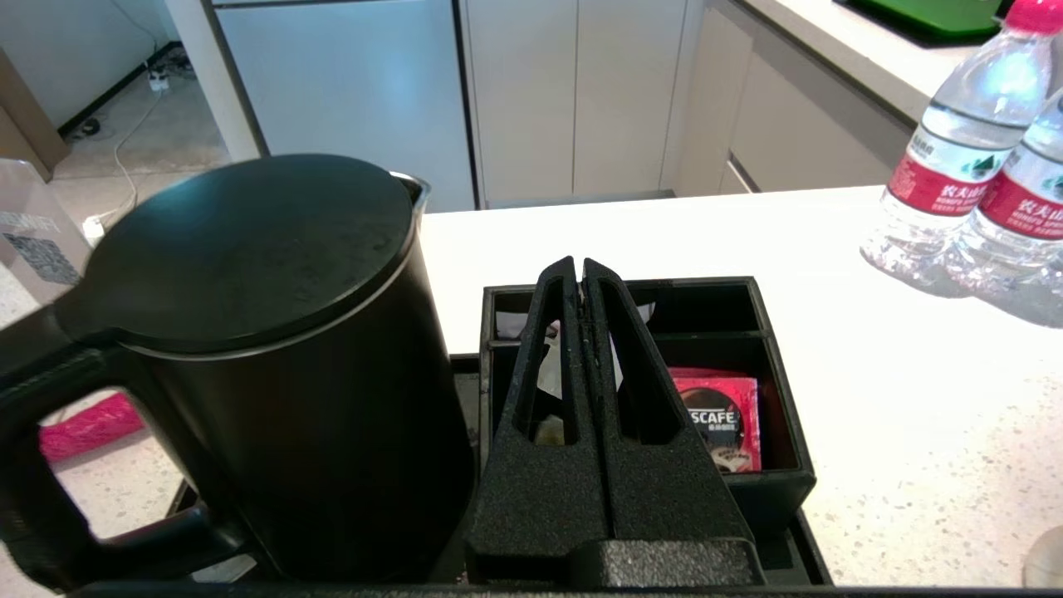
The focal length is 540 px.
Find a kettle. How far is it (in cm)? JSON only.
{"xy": [249, 310], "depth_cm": 17.1}
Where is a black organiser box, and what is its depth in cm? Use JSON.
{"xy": [710, 325], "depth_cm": 33.6}
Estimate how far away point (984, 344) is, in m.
0.40
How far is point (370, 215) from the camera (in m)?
0.21
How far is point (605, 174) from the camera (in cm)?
177.9
